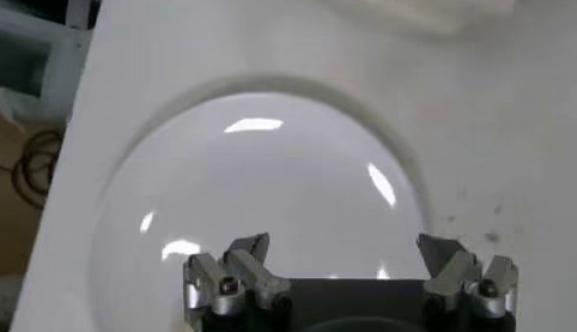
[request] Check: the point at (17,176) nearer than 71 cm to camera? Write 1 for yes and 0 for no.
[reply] 0
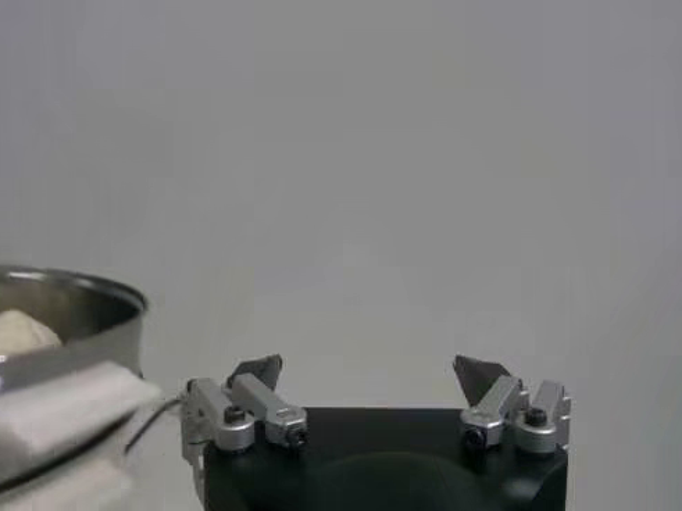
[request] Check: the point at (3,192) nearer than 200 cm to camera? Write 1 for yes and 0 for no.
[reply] 1
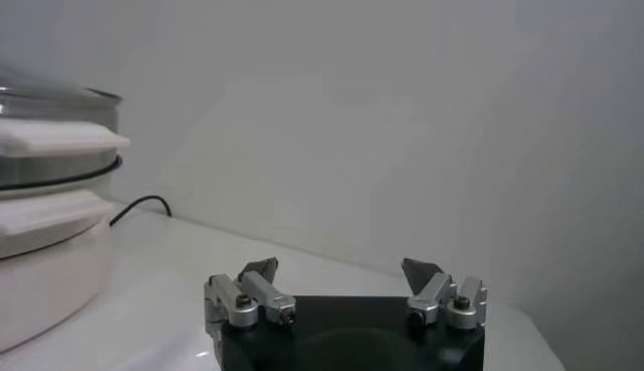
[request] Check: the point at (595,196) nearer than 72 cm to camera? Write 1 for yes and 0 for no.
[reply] 1
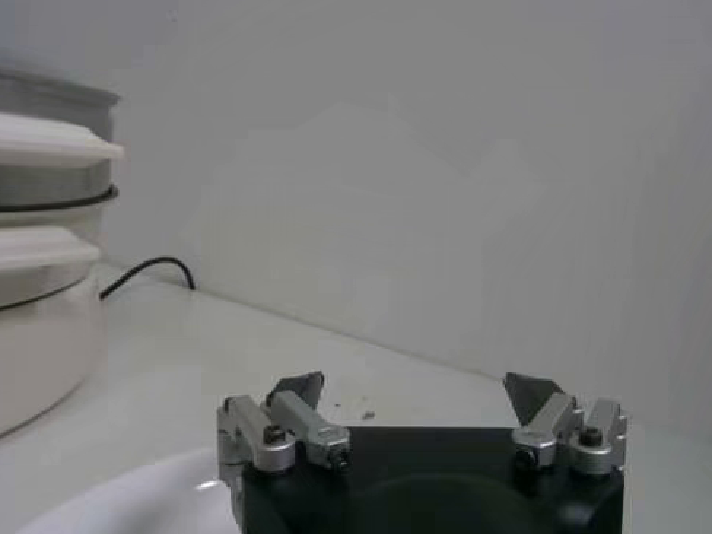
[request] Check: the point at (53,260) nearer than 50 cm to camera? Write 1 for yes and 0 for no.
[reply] 1
